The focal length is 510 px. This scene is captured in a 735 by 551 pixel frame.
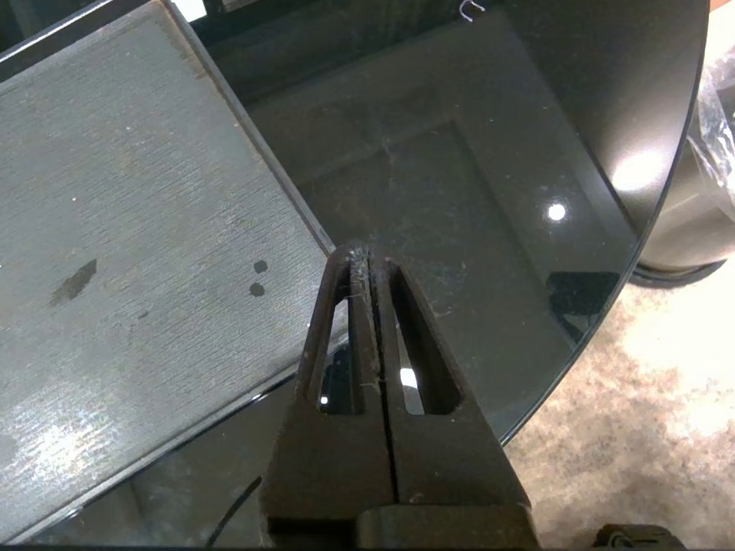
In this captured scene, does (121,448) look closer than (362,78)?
Yes

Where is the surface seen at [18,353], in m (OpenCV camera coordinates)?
(-0.185, 0.041, 0.253)

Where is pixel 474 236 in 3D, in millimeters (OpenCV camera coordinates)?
(58, -22, 288)

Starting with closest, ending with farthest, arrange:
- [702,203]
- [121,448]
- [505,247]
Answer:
[121,448], [505,247], [702,203]

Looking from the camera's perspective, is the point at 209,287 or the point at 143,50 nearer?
the point at 209,287

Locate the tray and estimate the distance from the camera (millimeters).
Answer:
(39, 254), 265 millimeters

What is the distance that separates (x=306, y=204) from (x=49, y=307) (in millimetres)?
149

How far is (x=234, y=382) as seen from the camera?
0.257 metres

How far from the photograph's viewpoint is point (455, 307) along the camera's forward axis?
0.912 ft

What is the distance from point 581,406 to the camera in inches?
27.80

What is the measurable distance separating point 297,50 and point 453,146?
0.364 feet

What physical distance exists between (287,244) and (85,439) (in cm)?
14.4

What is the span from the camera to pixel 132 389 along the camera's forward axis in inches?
9.96

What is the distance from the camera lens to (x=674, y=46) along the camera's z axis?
0.321 metres

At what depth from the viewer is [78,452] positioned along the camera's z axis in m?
0.245

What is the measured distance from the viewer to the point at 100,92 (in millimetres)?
287

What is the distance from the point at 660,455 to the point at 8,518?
2.406 ft

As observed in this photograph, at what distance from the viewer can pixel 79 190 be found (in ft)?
0.900
